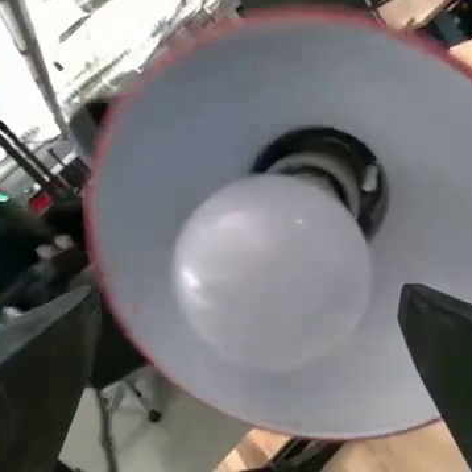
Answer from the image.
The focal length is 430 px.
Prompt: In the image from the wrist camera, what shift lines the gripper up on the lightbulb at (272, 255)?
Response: right by 5 millimetres and up by 9 millimetres

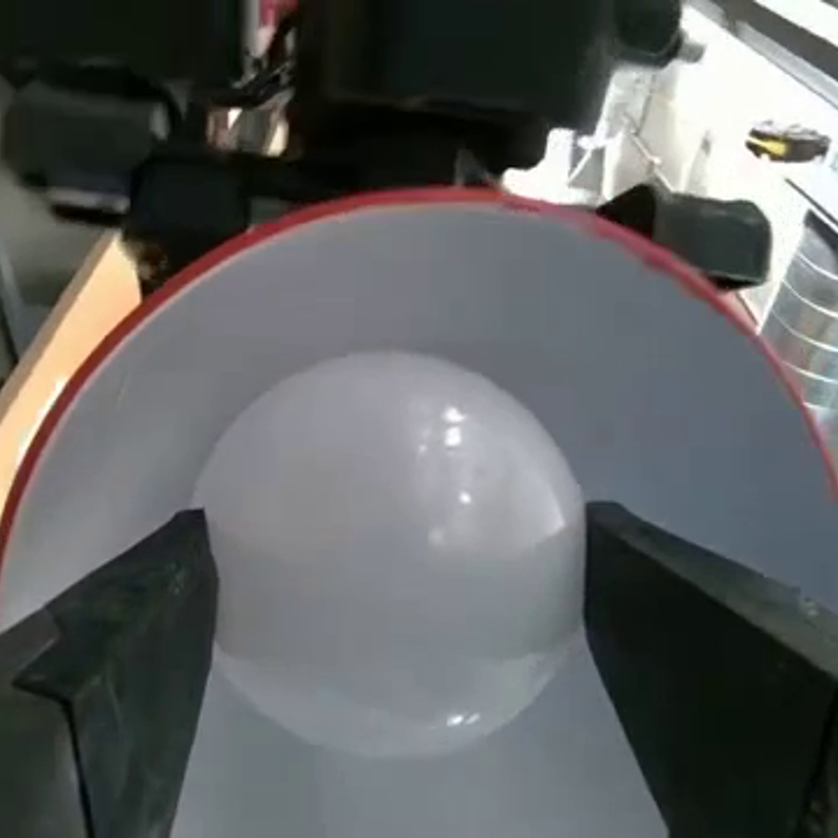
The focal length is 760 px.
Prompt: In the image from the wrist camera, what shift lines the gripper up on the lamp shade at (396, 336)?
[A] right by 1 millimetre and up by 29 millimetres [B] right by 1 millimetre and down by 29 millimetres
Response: [A]

